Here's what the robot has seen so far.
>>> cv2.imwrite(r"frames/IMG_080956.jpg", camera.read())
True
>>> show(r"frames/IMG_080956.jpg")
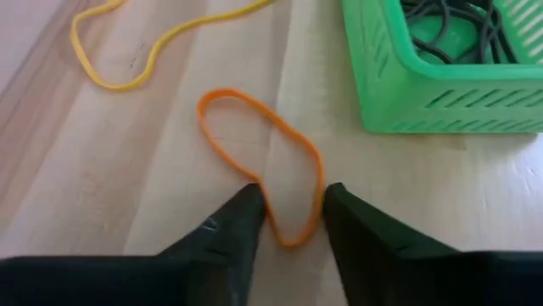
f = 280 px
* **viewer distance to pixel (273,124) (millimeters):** 122
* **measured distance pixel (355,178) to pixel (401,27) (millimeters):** 57
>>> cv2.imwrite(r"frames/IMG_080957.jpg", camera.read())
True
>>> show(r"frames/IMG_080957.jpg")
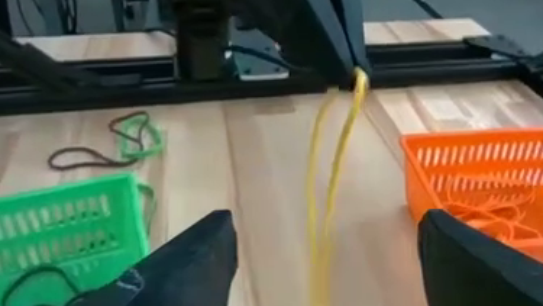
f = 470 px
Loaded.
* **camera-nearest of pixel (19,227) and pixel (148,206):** pixel (19,227)
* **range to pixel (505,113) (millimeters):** 478
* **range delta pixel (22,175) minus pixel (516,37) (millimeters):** -2364
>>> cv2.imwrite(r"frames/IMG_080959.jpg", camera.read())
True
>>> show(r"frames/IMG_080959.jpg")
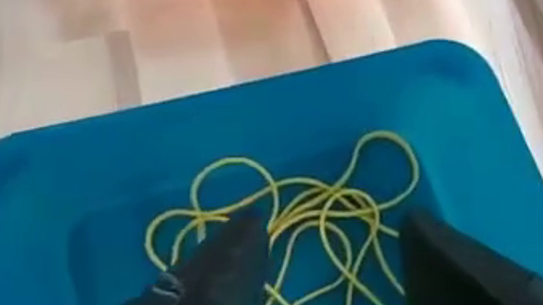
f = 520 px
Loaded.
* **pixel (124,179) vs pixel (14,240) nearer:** pixel (14,240)
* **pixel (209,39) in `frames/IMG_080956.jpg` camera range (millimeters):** 139
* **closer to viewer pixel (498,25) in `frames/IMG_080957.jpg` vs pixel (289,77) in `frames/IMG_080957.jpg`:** pixel (289,77) in `frames/IMG_080957.jpg`
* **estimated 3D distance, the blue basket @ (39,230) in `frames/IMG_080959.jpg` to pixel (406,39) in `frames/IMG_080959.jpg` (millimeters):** 194
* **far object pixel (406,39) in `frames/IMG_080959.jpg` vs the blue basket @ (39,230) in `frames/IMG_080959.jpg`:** pixel (406,39) in `frames/IMG_080959.jpg`
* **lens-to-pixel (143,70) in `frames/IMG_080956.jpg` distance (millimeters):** 130
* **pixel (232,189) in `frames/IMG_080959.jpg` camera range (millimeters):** 233
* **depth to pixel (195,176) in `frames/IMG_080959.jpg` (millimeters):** 232
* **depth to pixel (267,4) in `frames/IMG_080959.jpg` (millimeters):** 275
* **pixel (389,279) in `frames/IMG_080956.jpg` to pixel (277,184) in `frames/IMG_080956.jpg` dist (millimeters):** 56
